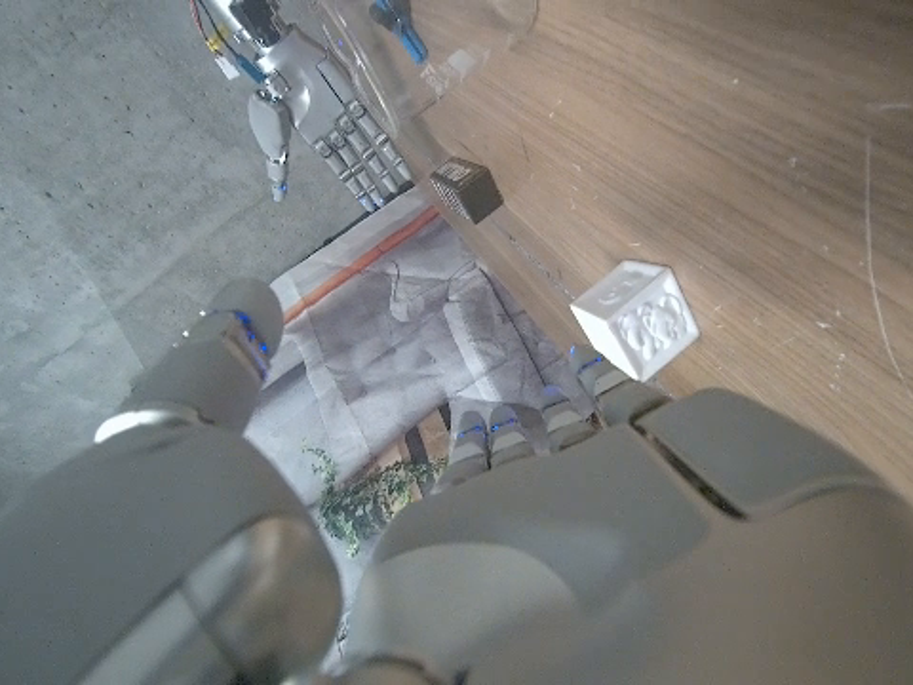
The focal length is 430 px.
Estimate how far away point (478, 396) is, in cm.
80.9
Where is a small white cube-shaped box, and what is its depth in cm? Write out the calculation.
Pixel: (634, 314)
Opposite edges: (605, 276), (672, 358)
Size in the image = sqrt((672 - 605)^2 + (358 - 276)^2) = 106 px
Actual size ≈ 7.0 cm
Distance from the camera = focal length * actual size / size in the image = 430 * 7.0 / 106 = 28.4 cm
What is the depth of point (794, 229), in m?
0.170
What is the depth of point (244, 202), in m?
0.969
